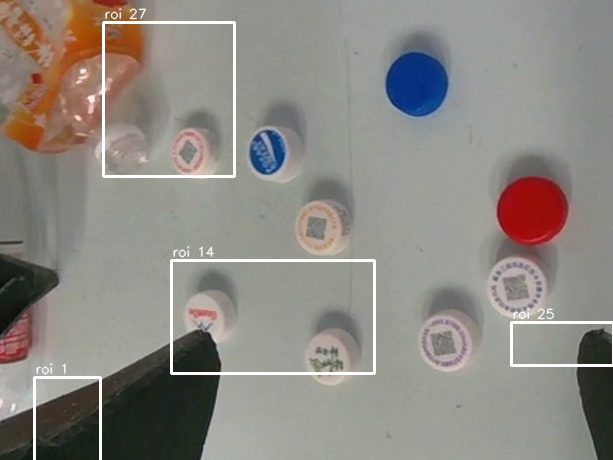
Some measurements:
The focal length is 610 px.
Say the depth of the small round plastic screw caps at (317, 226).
~328 millimetres
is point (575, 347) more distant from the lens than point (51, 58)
no
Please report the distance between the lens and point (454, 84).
~297 millimetres
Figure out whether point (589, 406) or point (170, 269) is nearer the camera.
point (589, 406)
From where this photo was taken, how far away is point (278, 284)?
~358 millimetres
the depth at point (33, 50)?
~409 millimetres
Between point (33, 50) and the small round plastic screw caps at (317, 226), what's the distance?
~218 millimetres
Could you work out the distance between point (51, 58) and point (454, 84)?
~243 millimetres
